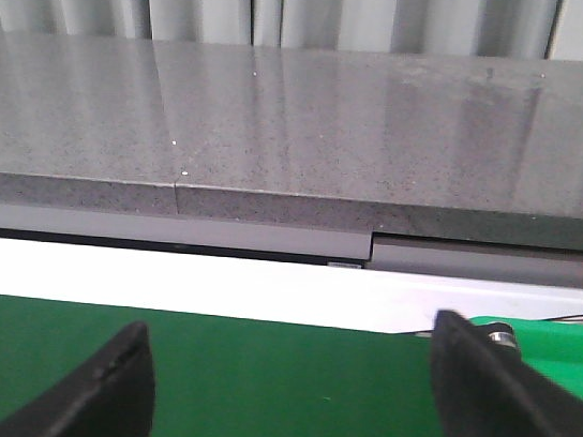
Calculate the distance from pixel (175, 207) to pixel (159, 182). (Unit: centimeters)
I'd say 3.2 cm.

Estimate how far from the lens pixel (518, 423) is. (Unit: centimeters)
Roughly 7.8 cm from the viewpoint.

Is pixel (159, 182) or pixel (166, 380) the nearer one?
Pixel (166, 380) is closest.

What distance separates pixel (78, 16) from the camera (centimeters)?
Roughly 103.8 cm from the viewpoint.

Depth estimate for pixel (175, 207), please. (Unit: centimeters)
It's about 57.7 cm away.

